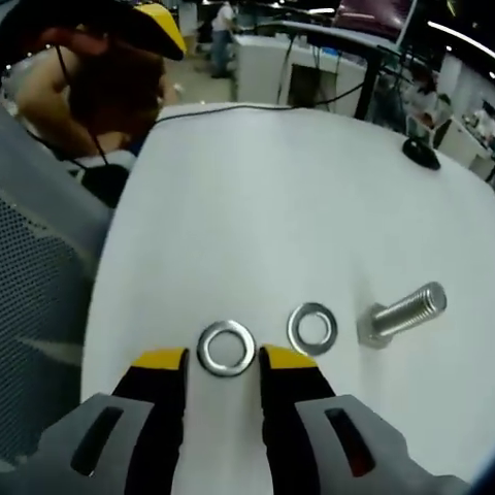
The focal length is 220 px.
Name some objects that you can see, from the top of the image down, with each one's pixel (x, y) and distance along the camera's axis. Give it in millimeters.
metal washer: [215, 329], 131 mm
metal washer: [296, 341], 124 mm

